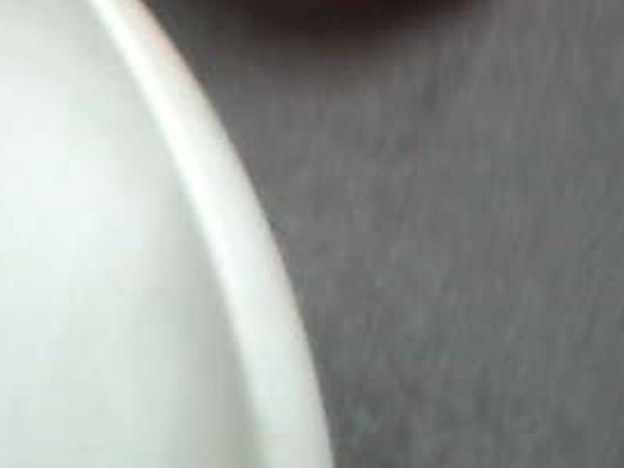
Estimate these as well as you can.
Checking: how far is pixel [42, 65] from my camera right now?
About 14.7 cm.
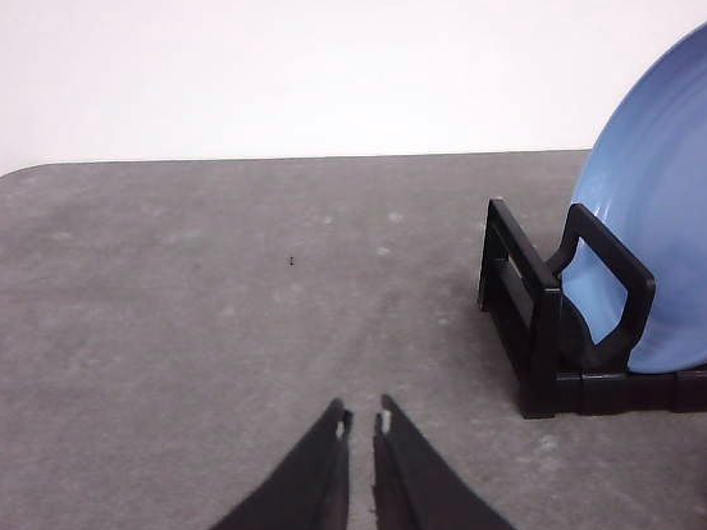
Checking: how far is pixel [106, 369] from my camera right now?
About 35.7 cm.
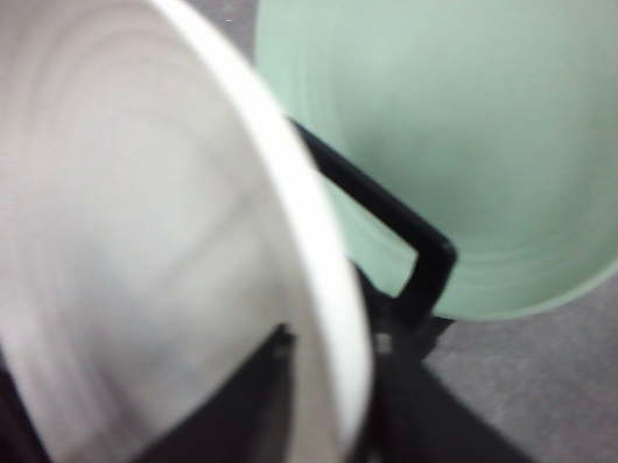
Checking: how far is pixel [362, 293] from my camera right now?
About 25.2 cm.
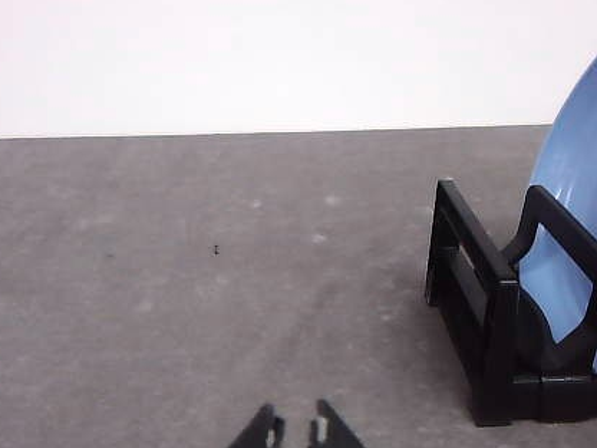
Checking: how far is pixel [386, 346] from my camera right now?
About 36.7 cm.
